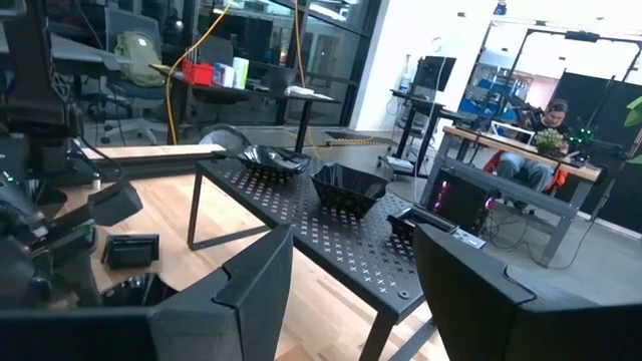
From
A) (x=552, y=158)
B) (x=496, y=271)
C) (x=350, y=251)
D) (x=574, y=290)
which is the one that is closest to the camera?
(x=496, y=271)

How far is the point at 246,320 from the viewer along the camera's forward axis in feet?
0.204

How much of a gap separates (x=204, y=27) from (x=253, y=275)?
152.31 inches

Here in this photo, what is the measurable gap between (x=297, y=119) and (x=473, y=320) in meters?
4.700

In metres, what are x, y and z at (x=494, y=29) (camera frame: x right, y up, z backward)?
(2.474, 2.236, -4.776)

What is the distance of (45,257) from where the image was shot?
238 millimetres

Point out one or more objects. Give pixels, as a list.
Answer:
- angular bowl-like dish (347, 187)

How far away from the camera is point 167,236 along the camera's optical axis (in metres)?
0.487

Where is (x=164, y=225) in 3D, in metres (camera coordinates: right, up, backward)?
(-0.258, -0.071, -0.512)

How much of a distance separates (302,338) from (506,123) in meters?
3.246

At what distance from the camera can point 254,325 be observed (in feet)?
0.219

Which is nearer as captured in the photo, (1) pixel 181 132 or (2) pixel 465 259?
(2) pixel 465 259

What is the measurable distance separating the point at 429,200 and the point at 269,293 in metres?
3.055

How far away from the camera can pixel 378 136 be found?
531.7 cm

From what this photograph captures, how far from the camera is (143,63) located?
107.41 inches

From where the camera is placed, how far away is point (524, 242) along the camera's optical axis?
2872 millimetres

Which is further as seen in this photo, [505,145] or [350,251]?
[505,145]

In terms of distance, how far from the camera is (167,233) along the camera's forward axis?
0.495 metres
